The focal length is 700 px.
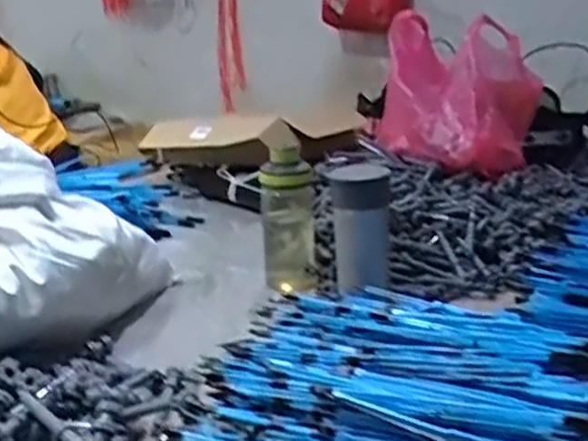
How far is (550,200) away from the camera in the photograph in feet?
3.206

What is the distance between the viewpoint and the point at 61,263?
0.707m

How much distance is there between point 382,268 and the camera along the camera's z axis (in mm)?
871

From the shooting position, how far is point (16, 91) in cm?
196.2

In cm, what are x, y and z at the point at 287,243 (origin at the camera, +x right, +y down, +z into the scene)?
(-0.9, 3.1, 92.4)

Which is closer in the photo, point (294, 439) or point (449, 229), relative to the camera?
point (294, 439)

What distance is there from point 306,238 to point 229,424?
357 mm

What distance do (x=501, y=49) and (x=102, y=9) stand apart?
1734 mm

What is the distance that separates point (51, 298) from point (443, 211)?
1.723 ft

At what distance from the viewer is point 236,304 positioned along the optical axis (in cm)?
88.3

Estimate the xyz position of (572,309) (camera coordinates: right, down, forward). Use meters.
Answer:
(0.302, 0.096, 0.756)

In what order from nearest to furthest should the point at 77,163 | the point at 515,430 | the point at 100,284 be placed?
the point at 515,430, the point at 100,284, the point at 77,163

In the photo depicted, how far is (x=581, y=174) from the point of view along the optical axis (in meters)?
1.155

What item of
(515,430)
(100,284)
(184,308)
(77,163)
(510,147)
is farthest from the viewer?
(77,163)

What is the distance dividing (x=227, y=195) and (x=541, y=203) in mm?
545

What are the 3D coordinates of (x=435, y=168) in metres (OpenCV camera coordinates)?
(0.207, -0.075, 1.020)

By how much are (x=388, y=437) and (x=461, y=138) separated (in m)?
0.599

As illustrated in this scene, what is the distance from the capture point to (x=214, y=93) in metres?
2.160

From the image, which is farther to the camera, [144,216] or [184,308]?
[144,216]

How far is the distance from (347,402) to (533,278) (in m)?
0.343

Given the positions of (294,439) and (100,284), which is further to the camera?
(100,284)

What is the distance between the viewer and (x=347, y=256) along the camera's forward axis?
854mm

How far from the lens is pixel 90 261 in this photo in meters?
0.732
